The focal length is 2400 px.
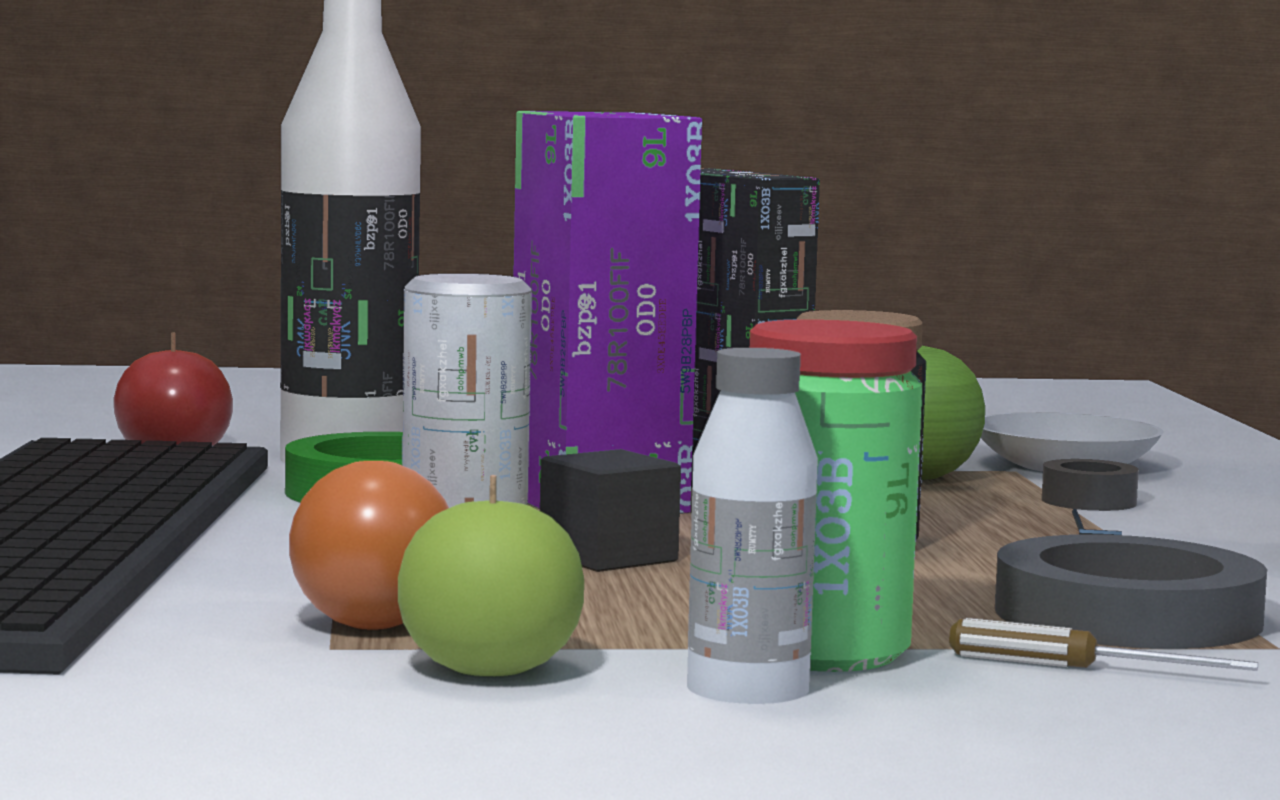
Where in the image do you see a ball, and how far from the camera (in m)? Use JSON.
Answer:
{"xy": [359, 539], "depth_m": 0.921}

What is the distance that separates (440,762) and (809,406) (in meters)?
0.203

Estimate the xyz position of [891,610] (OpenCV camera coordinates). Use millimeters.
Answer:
(95, 79, 908)

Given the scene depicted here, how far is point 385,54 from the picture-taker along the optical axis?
1.308m

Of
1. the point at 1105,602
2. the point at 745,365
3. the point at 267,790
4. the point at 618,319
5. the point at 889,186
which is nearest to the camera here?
the point at 267,790

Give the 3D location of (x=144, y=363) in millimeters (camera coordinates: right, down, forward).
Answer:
(-271, -20, 1315)

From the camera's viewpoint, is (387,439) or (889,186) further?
(889,186)

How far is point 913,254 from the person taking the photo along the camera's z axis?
3.865m

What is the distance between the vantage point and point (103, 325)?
4.183 meters

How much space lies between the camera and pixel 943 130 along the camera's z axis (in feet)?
12.561

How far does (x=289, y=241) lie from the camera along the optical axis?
130.9 cm

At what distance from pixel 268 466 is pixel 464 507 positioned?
0.458 meters

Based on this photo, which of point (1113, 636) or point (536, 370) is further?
point (536, 370)

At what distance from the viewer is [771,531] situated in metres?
0.852

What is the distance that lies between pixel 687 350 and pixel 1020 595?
0.273 metres

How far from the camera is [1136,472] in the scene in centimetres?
126.1

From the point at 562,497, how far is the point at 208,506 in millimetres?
177

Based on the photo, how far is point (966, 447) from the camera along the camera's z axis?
51.33 inches
